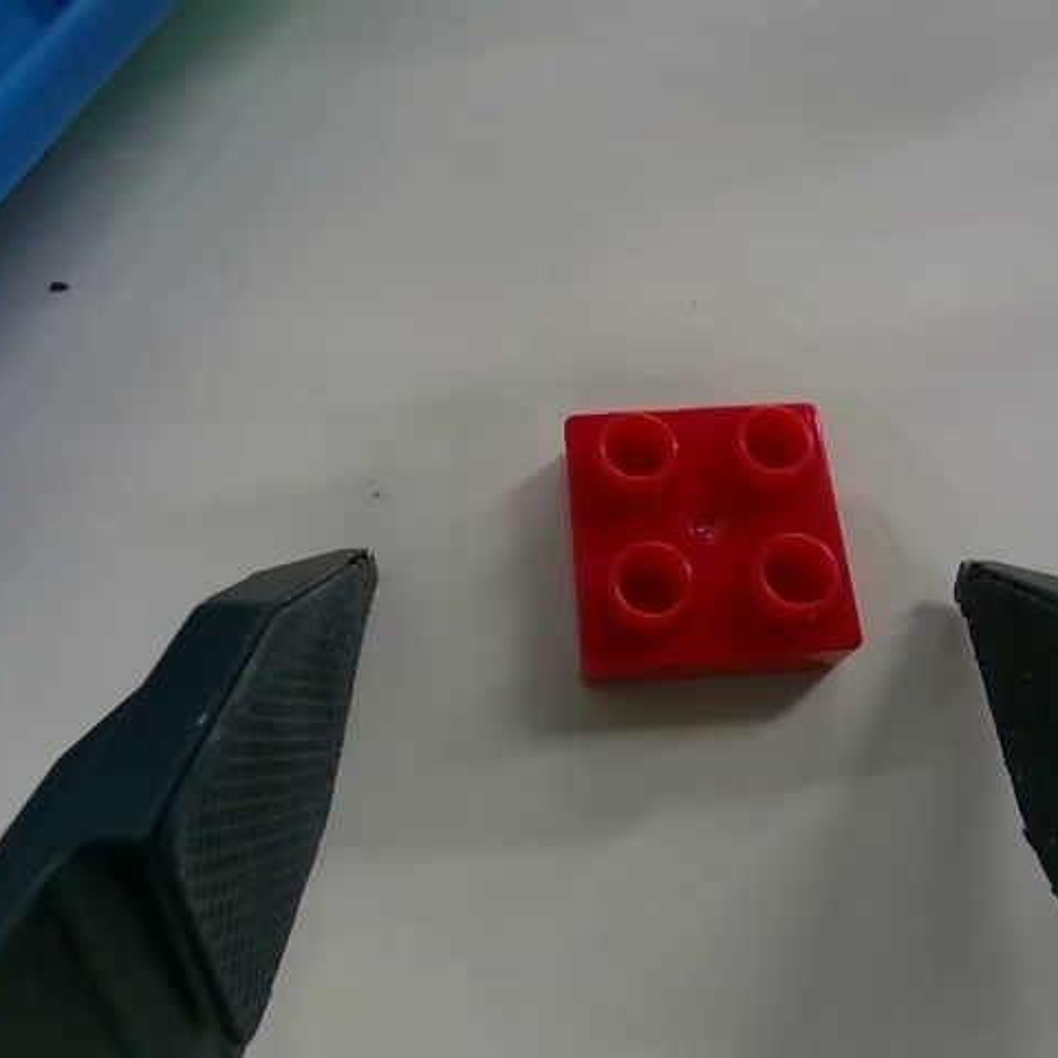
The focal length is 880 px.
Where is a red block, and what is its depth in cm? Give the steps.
Pixel: (704, 508)
Edge pixels: (574, 549), (840, 532)
Apparent size = sqrt((840 - 574)**2 + (549 - 532)**2) = 267 px
Actual size ~ 3.2 cm
Distance from the camera = focal length * actual size / apparent size = 880 * 3.2 / 267 = 10.5 cm
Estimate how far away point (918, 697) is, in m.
0.108
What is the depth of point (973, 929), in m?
0.096
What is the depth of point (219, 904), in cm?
6.2
